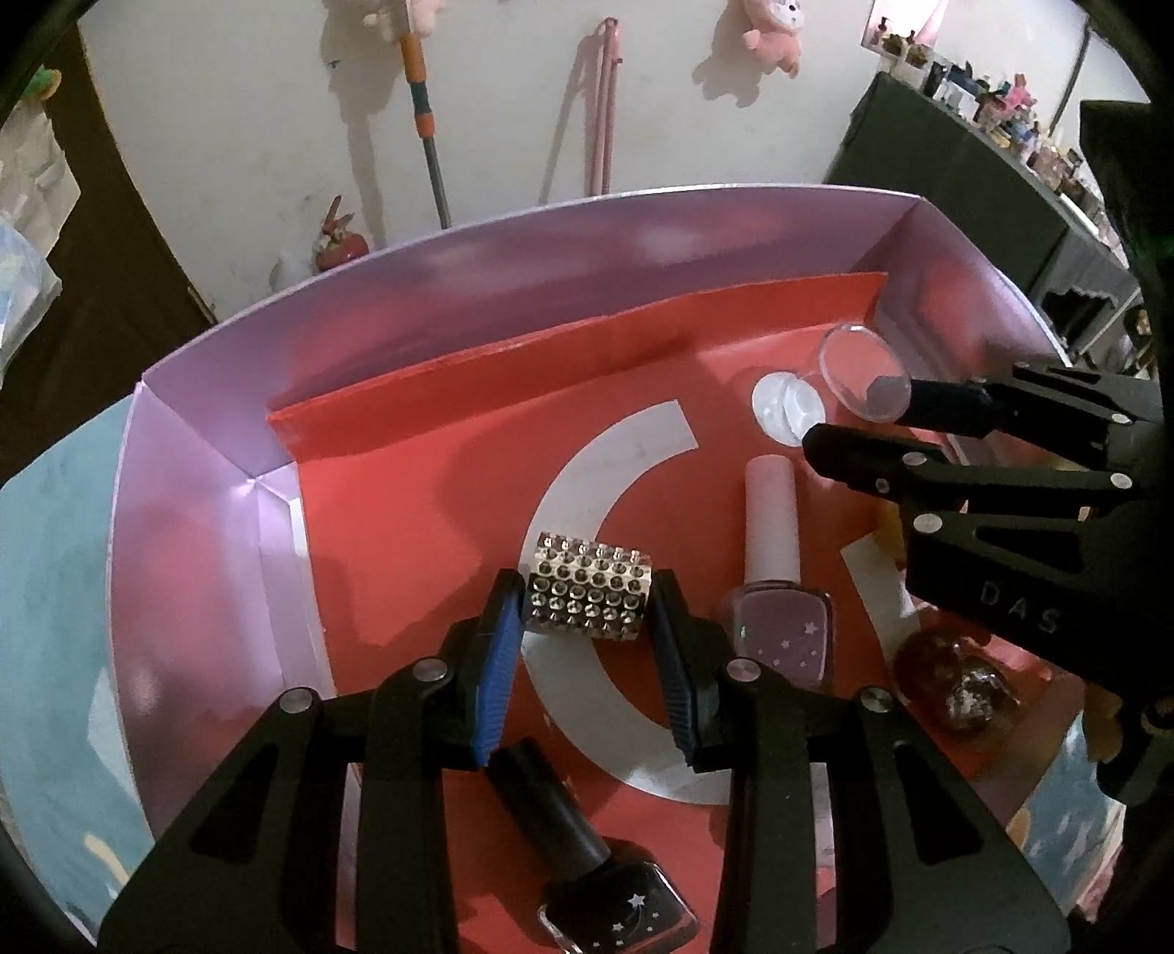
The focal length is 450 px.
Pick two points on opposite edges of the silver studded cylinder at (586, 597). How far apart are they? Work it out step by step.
Real span ≈ 2.4 cm
Opposite edges: (580, 634), (596, 543)
Span in pixels = √((596 − 580)² + (634 − 543)²) = 92 px
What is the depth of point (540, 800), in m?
0.091
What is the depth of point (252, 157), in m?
0.580
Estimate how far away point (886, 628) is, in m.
0.125
